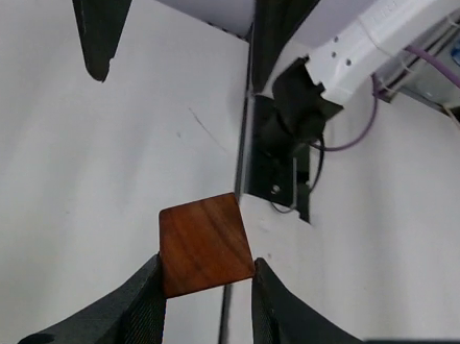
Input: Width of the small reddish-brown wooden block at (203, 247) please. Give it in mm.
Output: about 29 mm
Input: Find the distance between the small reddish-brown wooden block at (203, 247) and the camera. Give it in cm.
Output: about 13.6 cm
